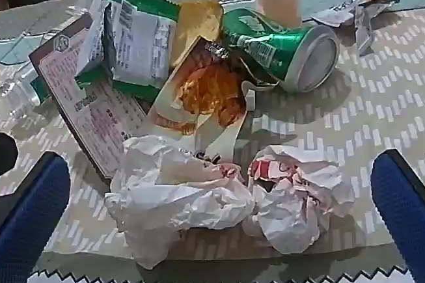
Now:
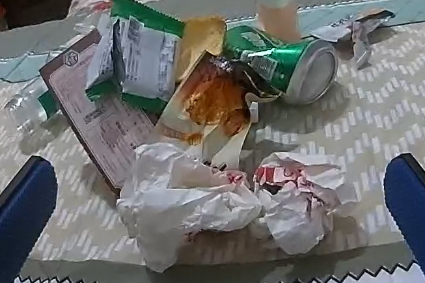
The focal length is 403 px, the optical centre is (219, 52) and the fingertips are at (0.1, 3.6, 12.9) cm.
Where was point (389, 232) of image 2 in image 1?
[387, 232]
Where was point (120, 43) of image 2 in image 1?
[111, 28]
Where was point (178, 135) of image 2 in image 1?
[171, 124]
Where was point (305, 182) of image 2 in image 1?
[300, 180]
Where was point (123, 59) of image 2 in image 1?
[114, 45]
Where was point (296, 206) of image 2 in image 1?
[291, 205]
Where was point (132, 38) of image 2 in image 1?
[124, 22]
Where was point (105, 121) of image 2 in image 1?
[95, 109]
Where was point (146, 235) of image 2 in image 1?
[134, 232]
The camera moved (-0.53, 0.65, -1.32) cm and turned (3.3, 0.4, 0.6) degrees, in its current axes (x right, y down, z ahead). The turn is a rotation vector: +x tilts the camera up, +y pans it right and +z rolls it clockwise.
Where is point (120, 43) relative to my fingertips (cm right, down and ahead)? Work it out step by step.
In image 1: (111, 28)
Lens distortion: small
Corrected for the turn = (111, 28) rotated by (-3.3, -0.4, -0.6) degrees = (108, 52)
Parallax in x = 108 - 120 = -12 px
Pixels from centre = 108 - 219 = -111 px
Depth = (focal length × move right - pixels from centre × move ahead) / parallax = (403 × (-0.53) - (-111) × (-1.32)) / (-12) = (-213.59 - 146.52) / (-12) = -360.11 / (-12) = 30.0 cm
Right of the camera ≈ -7.6 cm
Down from the camera ≈ -0.7 cm
Offset = (right, down, depth) - fingertips = (-7.6, -0.7, 30.0) - (0.1, 3.6, 12.9) = (-7.7, -4.3, 17.1) cm
Between the fingers? no
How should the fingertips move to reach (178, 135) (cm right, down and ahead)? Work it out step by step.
In image 1: (171, 124)
Lens distortion: small
Corrected for the turn = (171, 124) rotated by (-3.3, -0.4, -0.6) degrees = (168, 149)
Parallax in y = 149 - 135 = 14 px
Pixels from centre = 149 - 52 = 97 px
Depth = (focal length × move down - pixels from centre × move ahead) / parallax = (403 × 0.65 - 97 × (-1.32)) / 14 = (261.95 - (-128.04)) / 14 = 389.99 / 14 = 27.9 cm
Right of the camera = (x - centre x) × depth / focal length = (178 - 219) × 27.9 / 403 = -2.8 cm
Down from the camera = (y - centre y) × depth / focal length = (135 - 52) × 27.9 / 403 = 5.7 cm
Offset = (right, down, depth) - fingertips = (-2.8, 5.7, 27.9) - (0.1, 3.6, 12.9) = (-2.9, 2.1, 15.0) cm
Between the fingers? no
